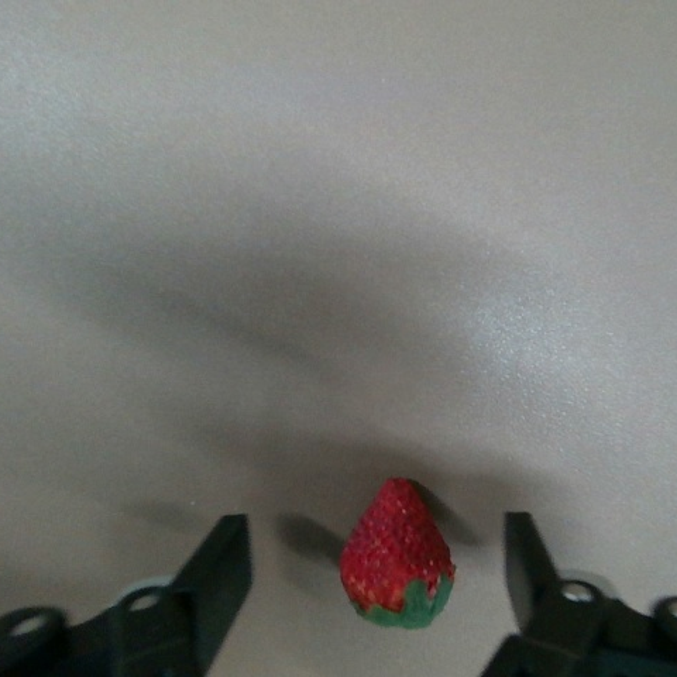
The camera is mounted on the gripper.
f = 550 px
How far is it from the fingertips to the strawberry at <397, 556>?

Approx. 22mm.

